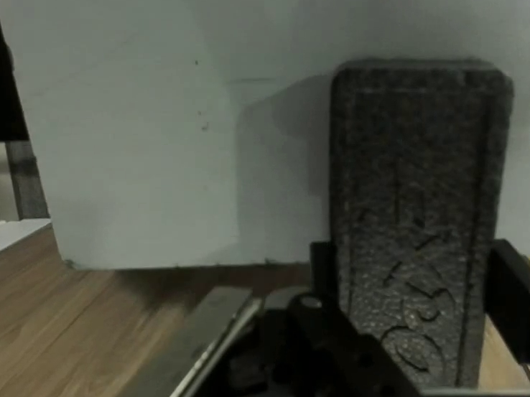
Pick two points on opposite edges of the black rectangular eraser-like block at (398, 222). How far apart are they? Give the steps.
Real size: about 4.8 cm
Opposite edges: (330, 222), (494, 224)
Apparent size = sqrt((494 - 330)^2 + (224 - 222)^2) = 164 px
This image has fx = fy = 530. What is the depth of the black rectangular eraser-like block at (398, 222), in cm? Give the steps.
Distance from the camera = focal length * real size / apparent size = 530 * 4.8 / 164 = 15.5 cm
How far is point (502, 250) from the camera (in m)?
0.155
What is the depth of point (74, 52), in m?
0.186
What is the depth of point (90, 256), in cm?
21.3
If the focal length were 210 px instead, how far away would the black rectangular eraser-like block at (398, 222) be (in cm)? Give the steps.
Distance from the camera = focal length * real size / apparent size = 210 * 4.8 / 164 = 6.1 cm
